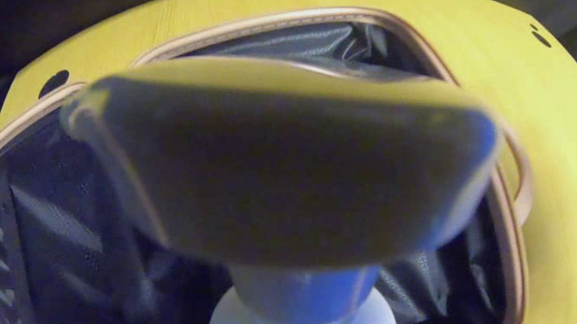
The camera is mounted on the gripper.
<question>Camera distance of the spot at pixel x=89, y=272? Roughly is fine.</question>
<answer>15cm.</answer>
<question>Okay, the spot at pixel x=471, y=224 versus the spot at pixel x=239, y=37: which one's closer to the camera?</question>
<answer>The spot at pixel x=471, y=224.</answer>
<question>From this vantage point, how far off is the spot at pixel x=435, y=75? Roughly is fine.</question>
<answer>17cm.</answer>
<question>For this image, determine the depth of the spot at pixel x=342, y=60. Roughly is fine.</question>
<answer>23cm.</answer>
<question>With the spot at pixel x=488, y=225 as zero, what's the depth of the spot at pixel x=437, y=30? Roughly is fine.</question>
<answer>16cm.</answer>
